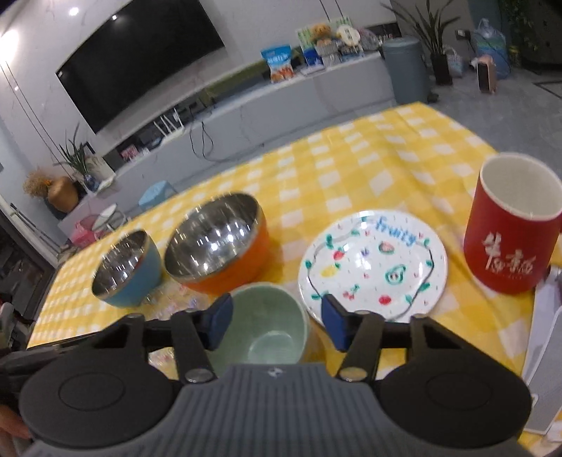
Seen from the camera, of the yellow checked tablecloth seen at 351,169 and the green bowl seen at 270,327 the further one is the yellow checked tablecloth.
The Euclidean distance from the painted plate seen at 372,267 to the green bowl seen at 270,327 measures 11.1 cm.
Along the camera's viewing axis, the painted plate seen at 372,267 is 24.0 cm out.
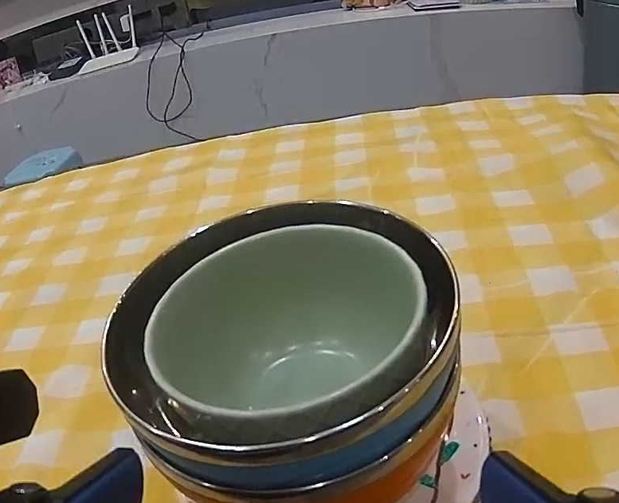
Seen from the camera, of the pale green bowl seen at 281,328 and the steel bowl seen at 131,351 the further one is the pale green bowl.
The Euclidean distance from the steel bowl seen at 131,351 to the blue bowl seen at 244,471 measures 6.1 cm.
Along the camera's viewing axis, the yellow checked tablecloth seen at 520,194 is 46.1 cm out.
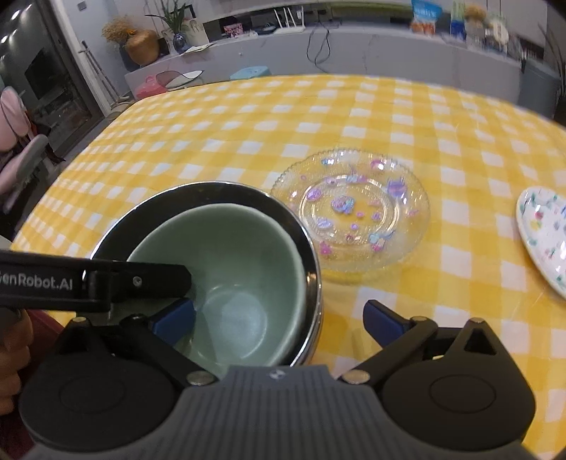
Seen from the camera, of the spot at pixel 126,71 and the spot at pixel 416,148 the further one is the spot at pixel 126,71.
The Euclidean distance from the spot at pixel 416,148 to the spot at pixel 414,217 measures 11.2 cm.
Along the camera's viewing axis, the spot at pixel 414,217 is 21.5 cm out.
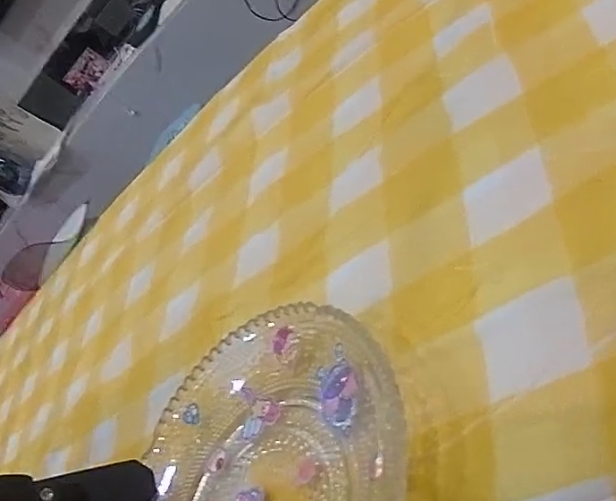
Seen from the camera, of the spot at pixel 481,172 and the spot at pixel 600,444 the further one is the spot at pixel 481,172.
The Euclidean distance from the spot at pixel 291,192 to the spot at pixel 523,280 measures 15.3 cm.
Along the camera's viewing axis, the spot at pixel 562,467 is 13.9 cm out.
